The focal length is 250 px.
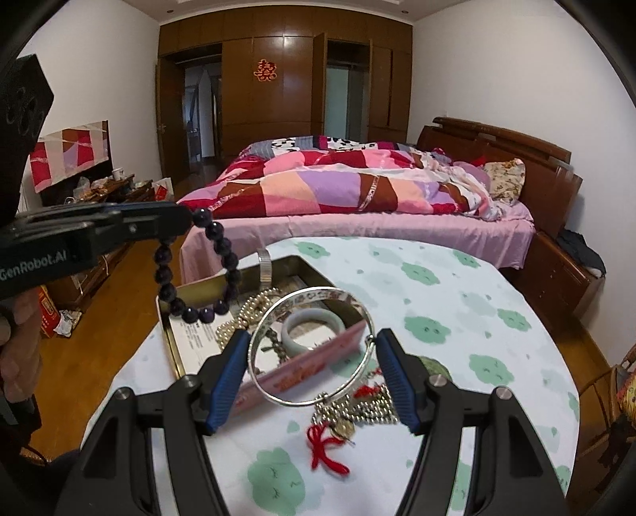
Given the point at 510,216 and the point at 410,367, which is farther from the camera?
the point at 510,216

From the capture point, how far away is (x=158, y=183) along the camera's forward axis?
2.394 metres

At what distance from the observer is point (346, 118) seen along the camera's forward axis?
11.501 feet

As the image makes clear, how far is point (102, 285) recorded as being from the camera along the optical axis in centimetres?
122.2

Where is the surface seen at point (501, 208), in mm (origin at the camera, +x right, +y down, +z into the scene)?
(1145, -376, 1094)

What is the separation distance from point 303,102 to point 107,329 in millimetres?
3253

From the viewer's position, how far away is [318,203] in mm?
928

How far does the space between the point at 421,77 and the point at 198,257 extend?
3.570m

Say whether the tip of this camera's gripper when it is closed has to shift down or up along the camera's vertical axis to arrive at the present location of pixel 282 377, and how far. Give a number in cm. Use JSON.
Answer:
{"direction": "down", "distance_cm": 5.8}

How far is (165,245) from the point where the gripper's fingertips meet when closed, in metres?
0.106

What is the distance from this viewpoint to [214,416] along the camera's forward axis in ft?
0.217

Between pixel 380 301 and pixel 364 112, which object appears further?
pixel 364 112

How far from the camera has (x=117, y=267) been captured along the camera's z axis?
138.9 centimetres

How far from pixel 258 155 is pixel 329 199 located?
941mm

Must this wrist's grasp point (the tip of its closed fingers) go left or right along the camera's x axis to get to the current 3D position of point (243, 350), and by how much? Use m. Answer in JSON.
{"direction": "left", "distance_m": 0.032}

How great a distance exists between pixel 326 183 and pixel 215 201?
453 mm

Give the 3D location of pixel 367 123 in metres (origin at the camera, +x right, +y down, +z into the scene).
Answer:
(0.776, -2.020, 2.839)

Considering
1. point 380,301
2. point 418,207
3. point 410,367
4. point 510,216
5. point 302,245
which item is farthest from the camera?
point 510,216

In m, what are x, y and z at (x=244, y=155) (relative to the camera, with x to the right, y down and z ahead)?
(-0.484, -0.851, 1.608)

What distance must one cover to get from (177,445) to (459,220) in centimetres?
128.3

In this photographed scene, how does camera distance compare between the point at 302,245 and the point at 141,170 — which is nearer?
the point at 302,245

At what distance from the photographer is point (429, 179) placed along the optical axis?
1155 millimetres

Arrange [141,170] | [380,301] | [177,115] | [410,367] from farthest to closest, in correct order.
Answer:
1. [177,115]
2. [141,170]
3. [380,301]
4. [410,367]

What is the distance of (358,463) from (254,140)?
344.7 centimetres

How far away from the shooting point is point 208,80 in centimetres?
317.7

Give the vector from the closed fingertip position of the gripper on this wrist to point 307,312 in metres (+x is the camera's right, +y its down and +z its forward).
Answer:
(-0.005, 0.014, 0.165)

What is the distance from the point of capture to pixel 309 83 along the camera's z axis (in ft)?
8.308
